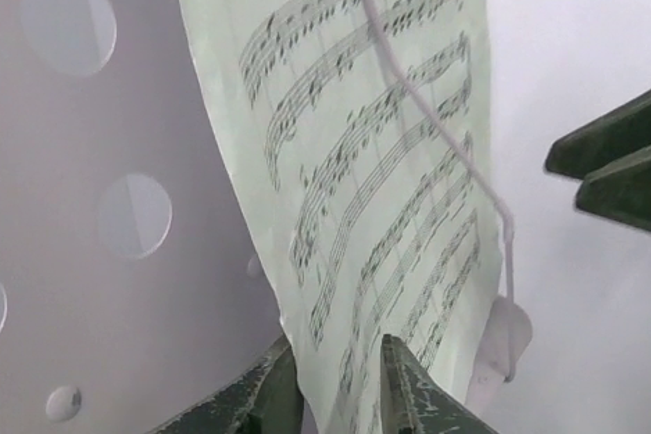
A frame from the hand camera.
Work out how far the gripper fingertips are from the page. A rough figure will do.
about 0.06 metres

